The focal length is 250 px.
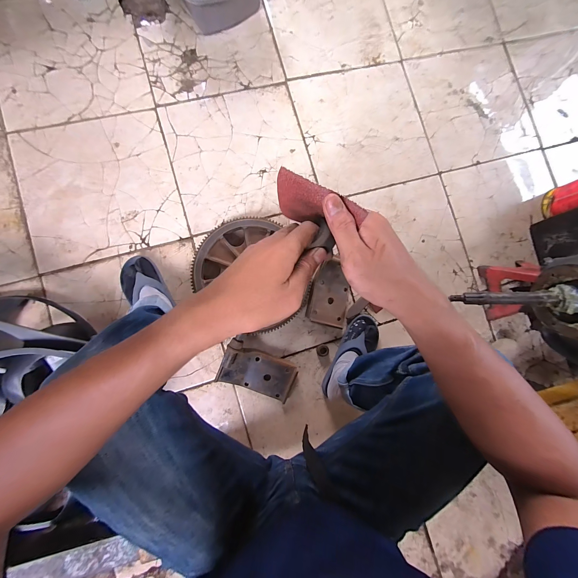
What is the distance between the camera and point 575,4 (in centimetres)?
89.8

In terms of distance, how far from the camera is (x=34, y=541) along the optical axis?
0.535 m

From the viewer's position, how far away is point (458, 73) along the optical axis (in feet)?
2.753

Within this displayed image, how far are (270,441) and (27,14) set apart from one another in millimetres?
1396

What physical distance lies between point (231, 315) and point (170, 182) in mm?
690

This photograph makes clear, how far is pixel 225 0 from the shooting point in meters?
0.662

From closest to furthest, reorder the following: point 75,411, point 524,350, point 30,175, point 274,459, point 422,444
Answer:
point 75,411 → point 422,444 → point 274,459 → point 30,175 → point 524,350

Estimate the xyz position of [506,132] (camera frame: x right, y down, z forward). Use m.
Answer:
(0.749, -0.539, 0.850)

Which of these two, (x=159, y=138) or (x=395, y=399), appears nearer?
(x=395, y=399)

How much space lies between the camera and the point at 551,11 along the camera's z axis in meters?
0.889

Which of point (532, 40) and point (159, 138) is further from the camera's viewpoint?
point (532, 40)

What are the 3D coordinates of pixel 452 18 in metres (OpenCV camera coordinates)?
(0.562, -0.931, 0.847)

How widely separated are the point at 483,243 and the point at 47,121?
1354mm

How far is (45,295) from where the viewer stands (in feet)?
2.138

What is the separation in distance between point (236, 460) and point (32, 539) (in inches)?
22.87

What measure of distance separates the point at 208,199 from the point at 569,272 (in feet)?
2.749

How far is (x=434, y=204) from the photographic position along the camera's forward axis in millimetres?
799

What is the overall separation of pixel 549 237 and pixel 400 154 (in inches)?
20.82

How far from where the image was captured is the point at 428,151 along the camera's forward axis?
80.4 cm

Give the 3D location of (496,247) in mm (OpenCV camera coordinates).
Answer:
(678, -136, 806)

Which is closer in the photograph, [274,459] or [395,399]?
[395,399]

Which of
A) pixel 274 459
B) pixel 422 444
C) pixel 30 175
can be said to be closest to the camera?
pixel 422 444

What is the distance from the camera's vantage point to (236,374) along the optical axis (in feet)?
2.144
